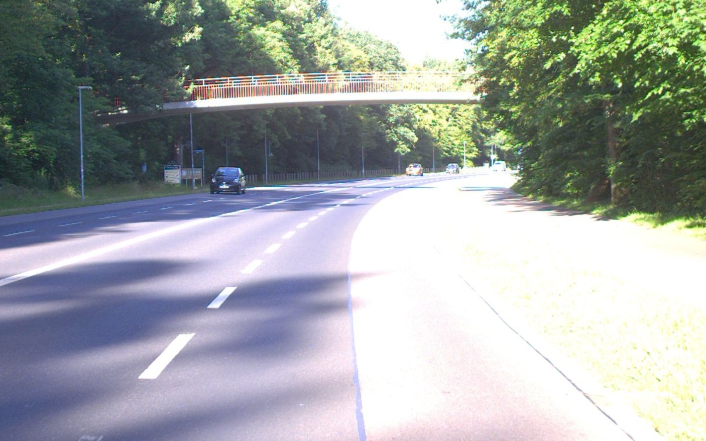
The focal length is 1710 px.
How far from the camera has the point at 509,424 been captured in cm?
1039

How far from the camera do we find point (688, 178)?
1792 inches

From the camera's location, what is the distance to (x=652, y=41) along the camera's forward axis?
32.7 m

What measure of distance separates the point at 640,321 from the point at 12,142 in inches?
2601

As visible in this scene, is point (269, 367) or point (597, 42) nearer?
point (269, 367)

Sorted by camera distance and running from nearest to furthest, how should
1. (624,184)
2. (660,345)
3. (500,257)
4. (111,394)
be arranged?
1. (111,394)
2. (660,345)
3. (500,257)
4. (624,184)

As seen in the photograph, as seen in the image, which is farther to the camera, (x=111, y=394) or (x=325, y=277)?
(x=325, y=277)

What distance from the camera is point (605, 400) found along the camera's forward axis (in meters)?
11.5

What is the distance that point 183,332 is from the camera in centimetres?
1556

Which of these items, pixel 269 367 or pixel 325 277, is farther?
pixel 325 277

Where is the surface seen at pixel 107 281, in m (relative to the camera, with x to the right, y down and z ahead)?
(-3.16, 0.78, 21.99)

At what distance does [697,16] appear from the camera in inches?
1118

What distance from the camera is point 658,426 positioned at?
10.3 meters

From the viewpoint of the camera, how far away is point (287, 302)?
1896 centimetres

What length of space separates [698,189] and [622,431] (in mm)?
31087

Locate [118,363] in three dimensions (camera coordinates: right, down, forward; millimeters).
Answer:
(-1817, 1102, 13248)

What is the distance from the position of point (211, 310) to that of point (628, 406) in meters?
7.46

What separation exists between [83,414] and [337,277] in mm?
12700

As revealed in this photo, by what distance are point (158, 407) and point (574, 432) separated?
8.59 feet

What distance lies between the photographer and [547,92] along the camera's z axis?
56902 mm

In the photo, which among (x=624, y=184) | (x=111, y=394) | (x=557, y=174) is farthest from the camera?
(x=557, y=174)

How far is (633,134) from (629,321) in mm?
35165

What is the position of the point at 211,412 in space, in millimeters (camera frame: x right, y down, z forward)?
(-884, 1189, 10655)
